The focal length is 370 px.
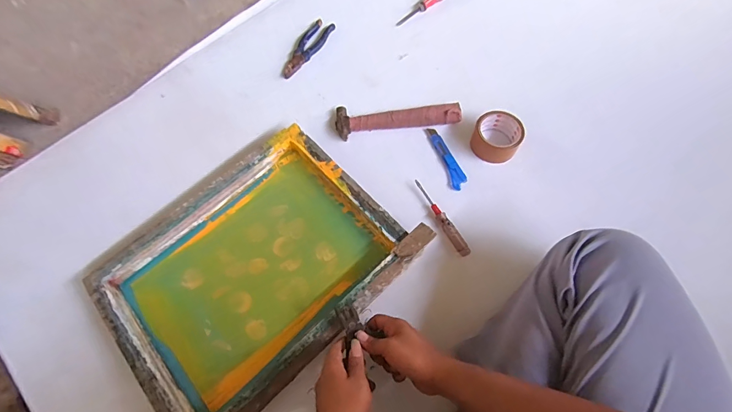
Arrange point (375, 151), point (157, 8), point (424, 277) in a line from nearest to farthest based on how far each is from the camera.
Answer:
point (424, 277) → point (375, 151) → point (157, 8)

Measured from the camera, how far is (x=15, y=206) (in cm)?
69.8

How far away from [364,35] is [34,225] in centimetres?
79.0

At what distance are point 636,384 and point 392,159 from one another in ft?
1.669

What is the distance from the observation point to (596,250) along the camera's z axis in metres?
0.459

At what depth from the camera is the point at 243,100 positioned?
805mm

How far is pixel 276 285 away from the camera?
2.076ft

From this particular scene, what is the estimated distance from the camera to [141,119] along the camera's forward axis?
2.604 ft

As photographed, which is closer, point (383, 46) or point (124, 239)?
point (124, 239)

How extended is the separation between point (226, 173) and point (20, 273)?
0.396 m

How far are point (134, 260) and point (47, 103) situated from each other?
50.3cm

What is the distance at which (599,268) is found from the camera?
44.9cm

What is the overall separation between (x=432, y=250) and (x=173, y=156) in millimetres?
572

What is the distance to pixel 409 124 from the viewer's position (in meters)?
0.742

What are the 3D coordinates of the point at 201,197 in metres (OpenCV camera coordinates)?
(-0.300, -0.016, 0.664)

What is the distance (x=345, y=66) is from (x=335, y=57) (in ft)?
0.110

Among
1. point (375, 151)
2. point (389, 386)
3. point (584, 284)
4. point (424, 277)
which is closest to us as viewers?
point (584, 284)

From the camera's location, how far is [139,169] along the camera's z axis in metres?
0.762

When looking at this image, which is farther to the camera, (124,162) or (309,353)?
(124,162)

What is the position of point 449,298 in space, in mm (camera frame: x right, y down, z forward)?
(144, 161, 637)

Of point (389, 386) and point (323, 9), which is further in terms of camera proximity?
point (323, 9)

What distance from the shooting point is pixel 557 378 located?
0.446 meters

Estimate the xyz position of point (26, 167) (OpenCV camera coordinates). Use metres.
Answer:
(-0.693, -0.079, 0.744)
